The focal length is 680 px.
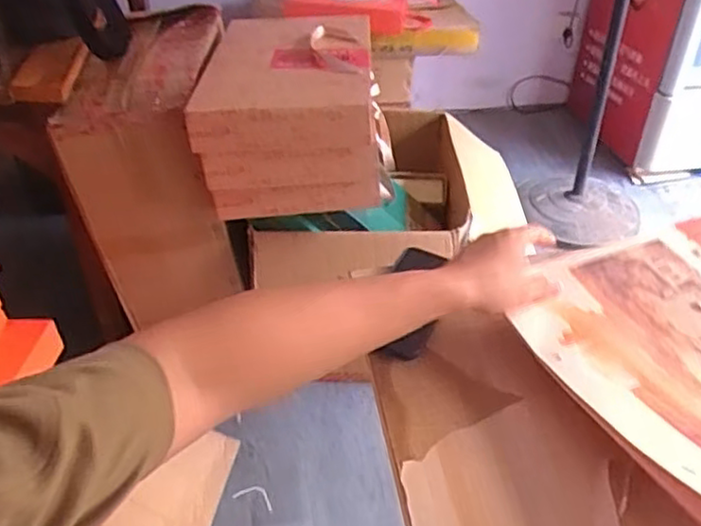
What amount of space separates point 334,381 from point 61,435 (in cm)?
134.0

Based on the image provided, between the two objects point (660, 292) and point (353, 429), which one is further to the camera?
point (353, 429)

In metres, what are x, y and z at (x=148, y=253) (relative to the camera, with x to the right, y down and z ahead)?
(-0.405, -0.020, 1.411)

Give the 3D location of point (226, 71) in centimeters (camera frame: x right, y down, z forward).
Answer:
(-24.1, -37.5, 136.4)

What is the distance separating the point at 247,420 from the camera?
5.217ft

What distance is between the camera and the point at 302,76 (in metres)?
1.296

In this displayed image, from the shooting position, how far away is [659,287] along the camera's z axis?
718 mm

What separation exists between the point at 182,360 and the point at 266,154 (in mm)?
810

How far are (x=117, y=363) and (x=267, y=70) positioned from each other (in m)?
1.017

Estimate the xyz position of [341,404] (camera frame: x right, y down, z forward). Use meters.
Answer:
(-0.021, 0.338, 1.640)

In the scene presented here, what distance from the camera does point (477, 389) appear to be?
66.0cm

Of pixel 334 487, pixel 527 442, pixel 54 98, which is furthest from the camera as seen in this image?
pixel 334 487

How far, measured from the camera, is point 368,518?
1.394 meters

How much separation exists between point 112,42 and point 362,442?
1024 mm

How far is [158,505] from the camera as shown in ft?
4.541

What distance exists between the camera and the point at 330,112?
46.08 inches

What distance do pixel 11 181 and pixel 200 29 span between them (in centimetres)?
92.8

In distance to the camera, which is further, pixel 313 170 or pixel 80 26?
pixel 80 26

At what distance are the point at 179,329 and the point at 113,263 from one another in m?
0.992

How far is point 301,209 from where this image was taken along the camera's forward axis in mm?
1347

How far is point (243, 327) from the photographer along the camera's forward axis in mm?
492

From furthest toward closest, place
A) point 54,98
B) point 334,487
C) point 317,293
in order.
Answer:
point 334,487
point 54,98
point 317,293

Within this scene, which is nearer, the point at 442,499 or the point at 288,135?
the point at 442,499
